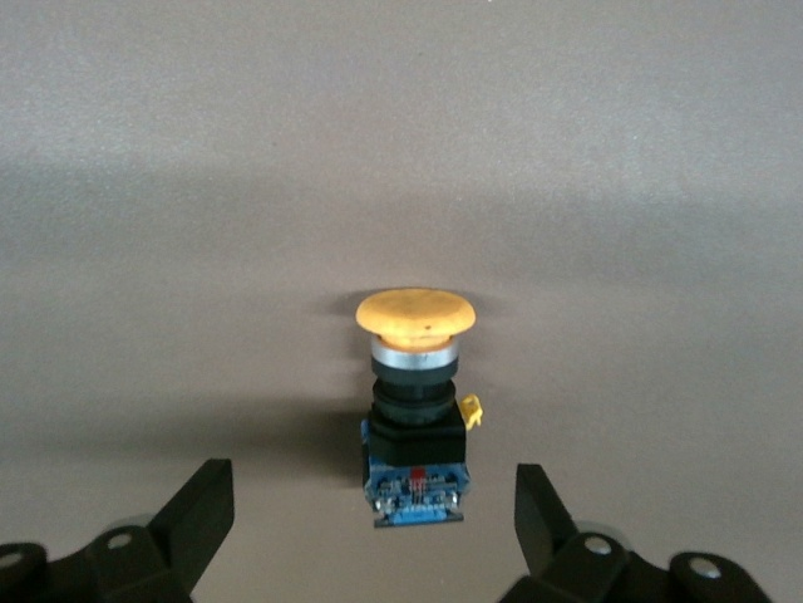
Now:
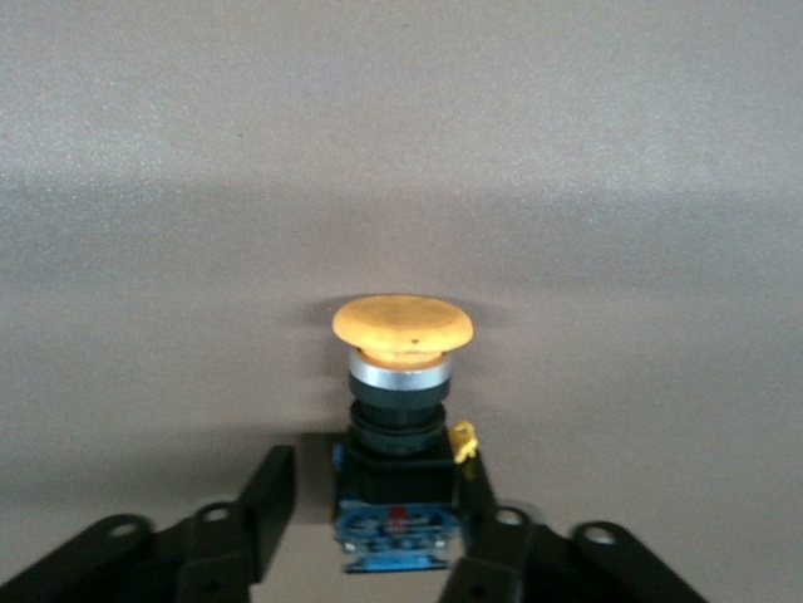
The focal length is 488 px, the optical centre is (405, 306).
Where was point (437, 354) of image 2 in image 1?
[446, 338]
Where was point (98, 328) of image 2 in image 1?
[143, 309]
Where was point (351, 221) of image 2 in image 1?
[368, 221]
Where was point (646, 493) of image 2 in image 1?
[617, 466]
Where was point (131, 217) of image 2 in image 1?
[175, 213]
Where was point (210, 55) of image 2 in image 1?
[250, 74]
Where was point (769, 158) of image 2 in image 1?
[730, 177]
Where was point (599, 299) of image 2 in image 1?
[580, 295]
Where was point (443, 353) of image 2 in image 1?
[451, 337]
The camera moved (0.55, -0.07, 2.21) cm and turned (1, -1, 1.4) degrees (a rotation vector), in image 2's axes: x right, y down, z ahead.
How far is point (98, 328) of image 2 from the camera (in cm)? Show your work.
In image 1: (143, 309)
Lens distortion: small
With the camera's turn undone = (143, 309) rotated by (-1, 1, -1.4) degrees = (154, 324)
Parallax in x = 154 − 98 = 56 px
Pixels from centre = 154 − 405 = -251 px
Depth = (focal length × move right − pixels from centre × move ahead) / parallax = (488 × 0.55 − (-251) × 2.21) / 56 = (268.4 − (-554.71)) / 56 = 823.11 / 56 = 14.7 cm
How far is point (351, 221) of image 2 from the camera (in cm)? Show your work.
In image 1: (368, 221)
Lens distortion: small
With the camera's turn undone = (368, 221) rotated by (-1, 1, -1.4) degrees = (375, 231)
Parallax in x = 375 − 351 = 24 px
Pixels from centre = 375 − 405 = -30 px
Depth = (focal length × move right − pixels from centre × move ahead) / parallax = (488 × 0.55 − (-30) × 2.21) / 24 = (268.4 − (-66.3)) / 24 = 334.7 / 24 = 13.9 cm
